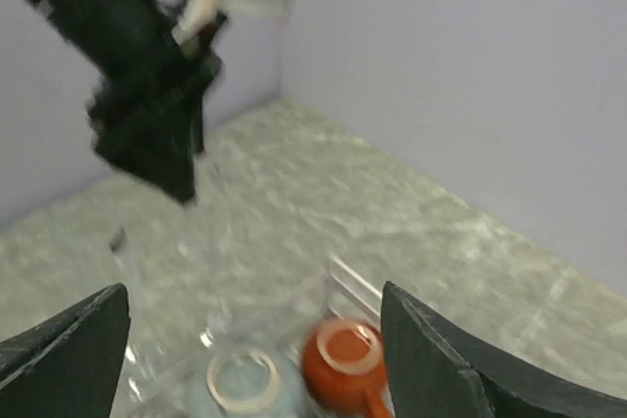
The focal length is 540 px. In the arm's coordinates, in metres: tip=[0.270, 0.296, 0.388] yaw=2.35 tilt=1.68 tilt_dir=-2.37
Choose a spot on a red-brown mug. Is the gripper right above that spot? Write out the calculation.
Red-brown mug: at (349, 363)
Spot straight below the gripper: below the picture
Gap right in the picture: about 0.056 m
Gap up in the picture: about 0.151 m
Picture right, in the arm's axes = (cos(yaw), sin(yaw)) = (cos(2.35), sin(2.35)) = (-0.703, 0.711)
Picture up, in the arm's axes = (-sin(yaw), cos(yaw)) = (-0.711, -0.703)
Move = gap right * picture right + gap up * picture up = 0.056 * (-0.703, 0.711) + 0.151 * (-0.711, -0.703) = (-0.147, -0.066) m
Goal = tip + move = (0.270, 0.296) + (-0.147, -0.066) = (0.123, 0.230) m
Length of the move = sqrt((-0.147)^2 + (-0.066)^2) = 0.161 m
Lined up (within 0.02 m)? 0.161 >= 0.02, so no
